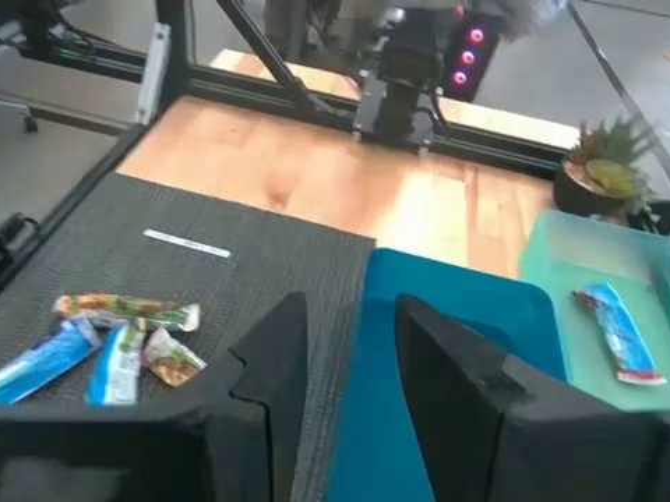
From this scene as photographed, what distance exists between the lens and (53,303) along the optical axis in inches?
16.90

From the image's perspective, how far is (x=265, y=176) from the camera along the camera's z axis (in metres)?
0.619

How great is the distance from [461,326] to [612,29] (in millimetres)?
4826

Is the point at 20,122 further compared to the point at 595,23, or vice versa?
the point at 595,23

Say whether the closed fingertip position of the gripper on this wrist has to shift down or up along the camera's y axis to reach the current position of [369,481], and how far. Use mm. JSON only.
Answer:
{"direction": "down", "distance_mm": 173}

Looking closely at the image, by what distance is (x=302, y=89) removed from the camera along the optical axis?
0.697 meters

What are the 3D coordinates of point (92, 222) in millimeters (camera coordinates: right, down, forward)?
(-284, -33, 510)

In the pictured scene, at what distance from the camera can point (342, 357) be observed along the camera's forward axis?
17.72 inches

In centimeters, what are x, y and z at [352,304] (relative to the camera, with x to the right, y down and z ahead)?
(1.8, 5.8, 49.6)

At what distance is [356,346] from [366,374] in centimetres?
3.1

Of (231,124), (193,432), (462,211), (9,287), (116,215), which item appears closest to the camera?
(193,432)

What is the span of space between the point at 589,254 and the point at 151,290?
52.3 centimetres

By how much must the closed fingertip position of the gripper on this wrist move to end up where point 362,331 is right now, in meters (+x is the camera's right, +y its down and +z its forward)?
(0.024, 0.065, 0.363)

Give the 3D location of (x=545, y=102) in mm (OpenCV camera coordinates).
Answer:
(1288, -916, 2856)

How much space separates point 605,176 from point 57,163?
6.111ft

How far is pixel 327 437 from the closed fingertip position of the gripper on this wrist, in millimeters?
318

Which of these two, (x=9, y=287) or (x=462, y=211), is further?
(x=462, y=211)

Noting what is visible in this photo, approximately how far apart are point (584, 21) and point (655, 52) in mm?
656

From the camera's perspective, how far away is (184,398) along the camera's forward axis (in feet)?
0.199

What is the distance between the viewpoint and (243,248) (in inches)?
20.60

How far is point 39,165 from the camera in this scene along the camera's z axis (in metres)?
1.712

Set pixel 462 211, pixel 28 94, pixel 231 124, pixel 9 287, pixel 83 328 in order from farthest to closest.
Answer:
pixel 28 94 > pixel 231 124 > pixel 462 211 > pixel 9 287 > pixel 83 328

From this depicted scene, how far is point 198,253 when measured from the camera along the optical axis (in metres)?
0.506

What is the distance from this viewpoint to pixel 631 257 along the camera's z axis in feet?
1.891

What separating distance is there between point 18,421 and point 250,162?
2.056ft

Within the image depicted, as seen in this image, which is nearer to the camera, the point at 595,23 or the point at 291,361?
the point at 291,361

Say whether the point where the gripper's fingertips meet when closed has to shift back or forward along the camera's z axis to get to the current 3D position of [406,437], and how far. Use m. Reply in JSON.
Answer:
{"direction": "forward", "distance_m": 0.298}
